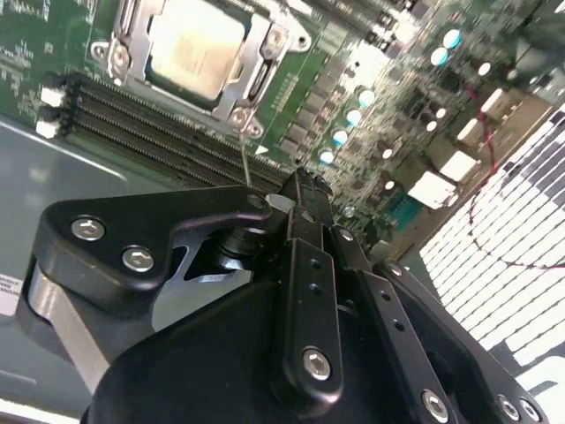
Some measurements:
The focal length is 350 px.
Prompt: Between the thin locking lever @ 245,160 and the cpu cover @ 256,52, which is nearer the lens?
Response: the cpu cover

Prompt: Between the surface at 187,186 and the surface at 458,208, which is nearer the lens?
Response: the surface at 458,208

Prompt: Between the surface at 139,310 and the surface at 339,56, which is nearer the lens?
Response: the surface at 139,310

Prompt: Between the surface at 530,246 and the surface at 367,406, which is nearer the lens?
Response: the surface at 367,406

